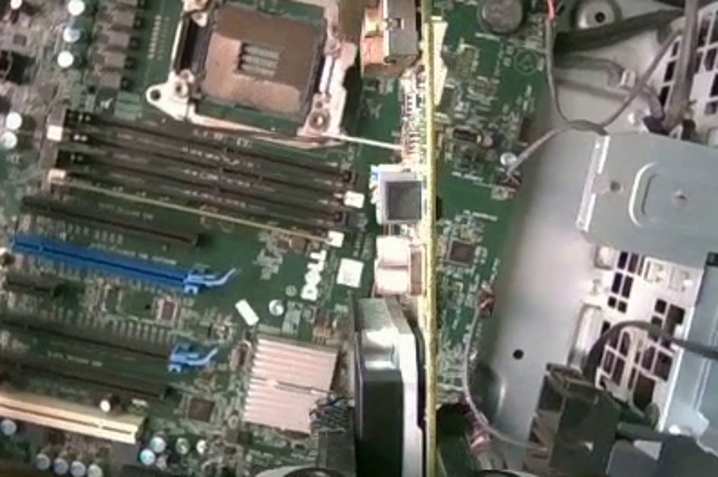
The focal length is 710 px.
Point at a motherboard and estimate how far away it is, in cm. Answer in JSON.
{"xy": [187, 196], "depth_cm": 36.1}
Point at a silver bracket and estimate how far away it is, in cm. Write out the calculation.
Location: (666, 199)
Opposite edges: (676, 263), (704, 147)
Span in pixels = √((704 - 676)² + (263 - 147)²) = 119 px
Physical span ≈ 4.8 cm
Depth = focal length · physical span / span in pixels = 710 · 4.8 / 119 = 28.6 cm
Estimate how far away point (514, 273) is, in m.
0.385
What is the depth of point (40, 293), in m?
0.363
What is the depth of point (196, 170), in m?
0.360
